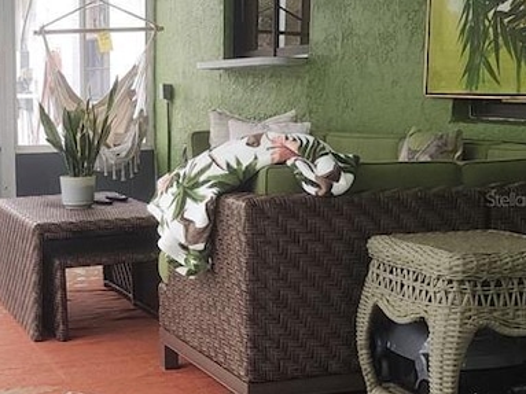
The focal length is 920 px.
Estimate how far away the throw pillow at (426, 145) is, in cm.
365.8
